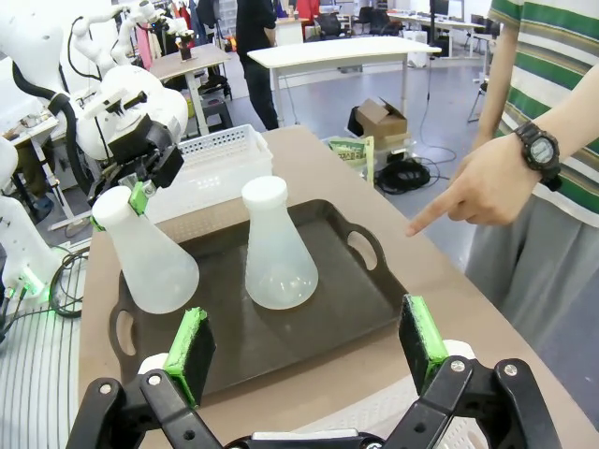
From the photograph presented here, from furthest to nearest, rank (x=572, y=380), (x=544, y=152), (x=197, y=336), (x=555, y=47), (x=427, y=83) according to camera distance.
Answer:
(x=427, y=83) → (x=572, y=380) → (x=555, y=47) → (x=544, y=152) → (x=197, y=336)

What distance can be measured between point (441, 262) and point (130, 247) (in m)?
0.441

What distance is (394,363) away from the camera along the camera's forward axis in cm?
38.3

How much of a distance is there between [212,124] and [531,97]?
3.000 metres

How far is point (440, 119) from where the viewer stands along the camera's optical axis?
3168 millimetres

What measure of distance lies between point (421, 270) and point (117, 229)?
42.0 centimetres

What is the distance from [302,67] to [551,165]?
1766 millimetres

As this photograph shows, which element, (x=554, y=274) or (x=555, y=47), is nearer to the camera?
(x=555, y=47)

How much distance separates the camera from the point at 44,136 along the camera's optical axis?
1.864m

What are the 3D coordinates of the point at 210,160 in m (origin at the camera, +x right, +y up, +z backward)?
(-0.227, 0.183, -0.812)

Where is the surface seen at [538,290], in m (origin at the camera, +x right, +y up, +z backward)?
(0.507, -0.121, -0.590)

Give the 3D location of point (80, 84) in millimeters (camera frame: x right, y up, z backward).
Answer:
(-1845, 1250, -2217)

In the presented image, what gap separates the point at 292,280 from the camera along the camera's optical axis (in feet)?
1.406

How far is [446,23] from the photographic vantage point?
512.8 cm

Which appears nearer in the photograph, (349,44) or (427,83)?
(349,44)

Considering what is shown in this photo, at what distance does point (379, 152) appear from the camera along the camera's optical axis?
228.5 centimetres

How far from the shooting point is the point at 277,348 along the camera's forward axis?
0.414m

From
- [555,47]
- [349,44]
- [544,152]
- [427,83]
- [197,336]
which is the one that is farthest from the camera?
[427,83]

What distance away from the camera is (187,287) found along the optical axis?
1.469 ft

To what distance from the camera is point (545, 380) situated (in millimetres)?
319

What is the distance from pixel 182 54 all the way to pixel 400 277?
2.619 m

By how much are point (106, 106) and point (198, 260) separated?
293 millimetres
